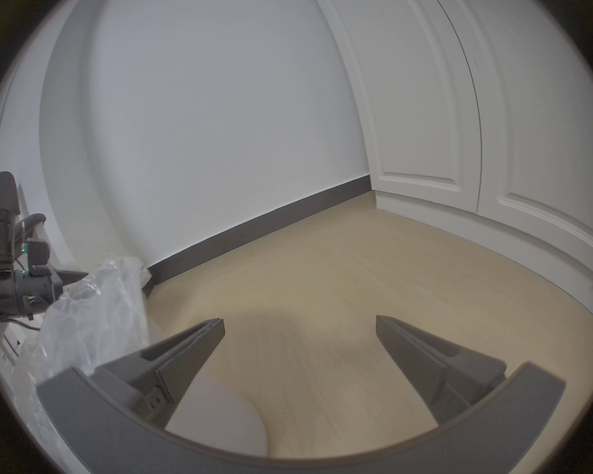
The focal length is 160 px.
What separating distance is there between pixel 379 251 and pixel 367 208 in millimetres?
324

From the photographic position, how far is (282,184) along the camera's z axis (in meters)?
0.694

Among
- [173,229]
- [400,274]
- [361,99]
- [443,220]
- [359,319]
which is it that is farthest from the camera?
[173,229]

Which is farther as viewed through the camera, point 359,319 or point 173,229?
point 173,229

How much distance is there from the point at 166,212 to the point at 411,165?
0.889 m

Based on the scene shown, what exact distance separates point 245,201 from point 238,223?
102mm

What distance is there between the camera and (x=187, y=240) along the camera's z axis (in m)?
0.625

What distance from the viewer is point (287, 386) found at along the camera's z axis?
0.205 m

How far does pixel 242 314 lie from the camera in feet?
1.206

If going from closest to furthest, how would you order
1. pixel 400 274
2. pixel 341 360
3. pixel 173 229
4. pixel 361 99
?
pixel 341 360 < pixel 400 274 < pixel 361 99 < pixel 173 229

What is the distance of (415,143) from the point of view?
0.367m

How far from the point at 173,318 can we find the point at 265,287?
31.8 centimetres

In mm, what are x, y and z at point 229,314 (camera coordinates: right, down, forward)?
(-170, 195, 377)

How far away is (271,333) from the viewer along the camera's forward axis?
0.304 meters

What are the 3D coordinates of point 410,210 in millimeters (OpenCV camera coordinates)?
(397, -92, 502)

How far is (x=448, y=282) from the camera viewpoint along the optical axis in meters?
0.265

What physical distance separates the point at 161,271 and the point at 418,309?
2.999ft

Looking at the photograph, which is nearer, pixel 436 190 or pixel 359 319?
pixel 359 319

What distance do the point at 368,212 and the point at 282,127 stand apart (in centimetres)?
50.2

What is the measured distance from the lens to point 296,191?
2.383 ft

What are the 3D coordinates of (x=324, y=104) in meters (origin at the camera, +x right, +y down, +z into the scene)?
(0.124, -0.600, 0.621)

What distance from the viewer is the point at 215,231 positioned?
658 millimetres
